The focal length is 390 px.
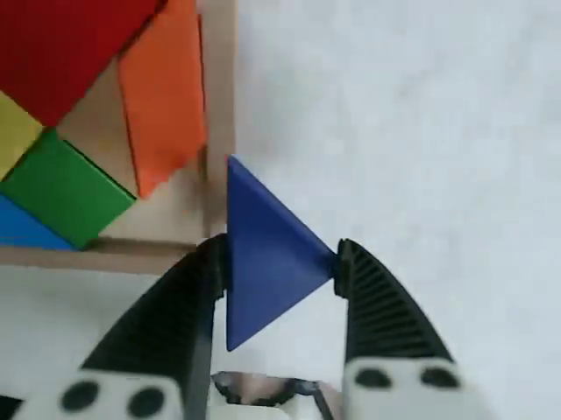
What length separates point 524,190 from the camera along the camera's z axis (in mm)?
145

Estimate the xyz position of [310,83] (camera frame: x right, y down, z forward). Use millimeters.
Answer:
(7, -41, 129)

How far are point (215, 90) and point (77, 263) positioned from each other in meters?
0.094

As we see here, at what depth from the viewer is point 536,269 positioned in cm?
16.2

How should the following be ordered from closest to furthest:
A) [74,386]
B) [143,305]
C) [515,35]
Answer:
[74,386] < [143,305] < [515,35]

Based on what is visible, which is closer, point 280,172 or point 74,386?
point 74,386

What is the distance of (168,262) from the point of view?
16.1 cm

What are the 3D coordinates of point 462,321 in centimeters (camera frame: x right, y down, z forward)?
(7.7, 5.0, 17.8)

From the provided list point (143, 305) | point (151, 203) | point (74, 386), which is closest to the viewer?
point (74, 386)

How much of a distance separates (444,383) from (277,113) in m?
0.094

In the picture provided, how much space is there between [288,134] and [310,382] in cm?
13.1

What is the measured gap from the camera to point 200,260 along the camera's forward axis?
11.8 centimetres

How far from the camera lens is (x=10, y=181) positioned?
139mm

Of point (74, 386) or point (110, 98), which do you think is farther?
point (110, 98)

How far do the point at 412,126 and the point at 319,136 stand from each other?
0.104 feet

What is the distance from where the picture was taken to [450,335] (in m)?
0.182

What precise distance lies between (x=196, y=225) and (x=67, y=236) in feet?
0.157

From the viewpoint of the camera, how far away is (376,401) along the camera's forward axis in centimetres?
7.2

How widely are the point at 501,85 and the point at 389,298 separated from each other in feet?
0.261

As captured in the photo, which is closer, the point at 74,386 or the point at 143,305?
the point at 74,386

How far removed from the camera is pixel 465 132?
0.443 ft

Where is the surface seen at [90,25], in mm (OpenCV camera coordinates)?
(-57, -53, 113)

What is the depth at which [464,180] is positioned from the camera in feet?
0.472
